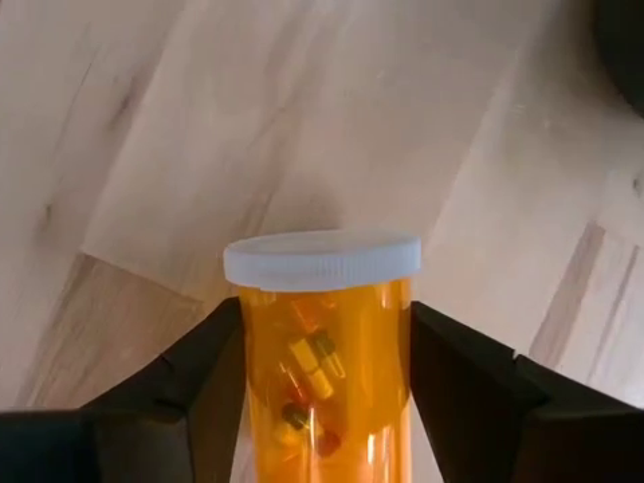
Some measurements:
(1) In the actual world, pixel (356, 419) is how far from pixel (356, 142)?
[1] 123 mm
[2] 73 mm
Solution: [2]
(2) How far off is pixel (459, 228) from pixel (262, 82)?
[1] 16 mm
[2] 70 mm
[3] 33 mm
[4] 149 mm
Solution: [2]
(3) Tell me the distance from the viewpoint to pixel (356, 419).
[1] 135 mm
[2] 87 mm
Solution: [2]
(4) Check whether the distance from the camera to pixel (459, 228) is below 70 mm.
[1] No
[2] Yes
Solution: [1]
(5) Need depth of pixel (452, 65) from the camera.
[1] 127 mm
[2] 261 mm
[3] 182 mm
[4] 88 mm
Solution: [1]
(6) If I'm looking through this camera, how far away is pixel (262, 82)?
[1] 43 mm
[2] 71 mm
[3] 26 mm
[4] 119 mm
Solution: [4]
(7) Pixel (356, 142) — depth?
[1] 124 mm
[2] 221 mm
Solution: [1]
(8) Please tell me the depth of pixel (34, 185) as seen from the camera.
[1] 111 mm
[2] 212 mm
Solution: [1]
